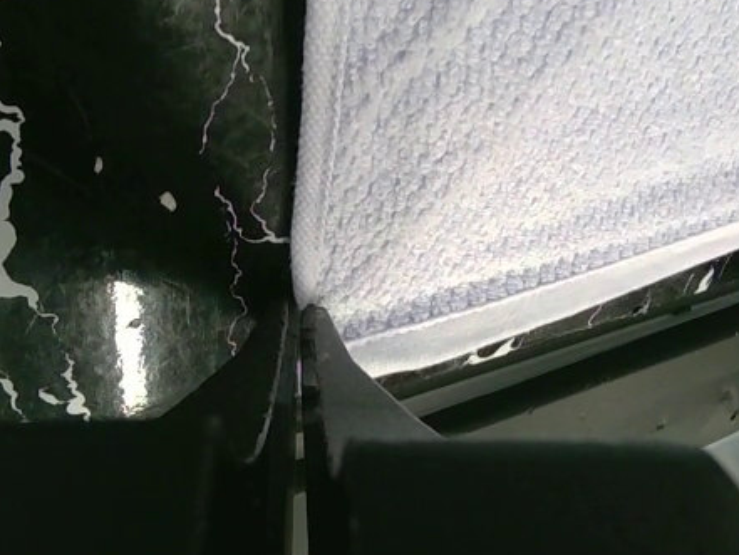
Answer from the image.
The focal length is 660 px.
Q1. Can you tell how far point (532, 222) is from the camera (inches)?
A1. 6.8

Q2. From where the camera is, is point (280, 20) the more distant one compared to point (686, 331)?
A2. no

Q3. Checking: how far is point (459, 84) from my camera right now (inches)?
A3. 5.2

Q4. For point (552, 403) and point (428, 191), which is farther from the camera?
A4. point (552, 403)

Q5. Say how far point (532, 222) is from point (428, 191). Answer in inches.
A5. 1.6

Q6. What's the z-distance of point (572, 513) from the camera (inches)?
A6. 1.3

